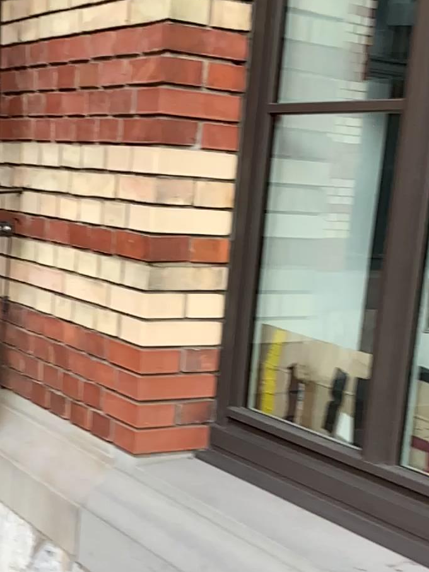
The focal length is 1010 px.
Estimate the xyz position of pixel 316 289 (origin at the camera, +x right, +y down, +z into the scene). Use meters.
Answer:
(0.29, 0.01, 2.88)

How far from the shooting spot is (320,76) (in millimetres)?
2780

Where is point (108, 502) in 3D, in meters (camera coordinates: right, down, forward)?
(-0.27, 0.54, 2.49)

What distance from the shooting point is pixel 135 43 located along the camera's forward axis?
2.59 m

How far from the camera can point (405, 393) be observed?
219 centimetres

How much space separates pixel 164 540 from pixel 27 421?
846 millimetres

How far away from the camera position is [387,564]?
1.98 m

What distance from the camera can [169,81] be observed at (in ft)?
8.26

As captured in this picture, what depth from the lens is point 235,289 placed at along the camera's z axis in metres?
2.59

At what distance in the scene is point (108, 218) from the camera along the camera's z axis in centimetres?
264

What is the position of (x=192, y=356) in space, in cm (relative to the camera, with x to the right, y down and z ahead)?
(-5, 18, 256)

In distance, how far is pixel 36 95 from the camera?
293cm

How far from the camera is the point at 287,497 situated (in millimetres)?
2332
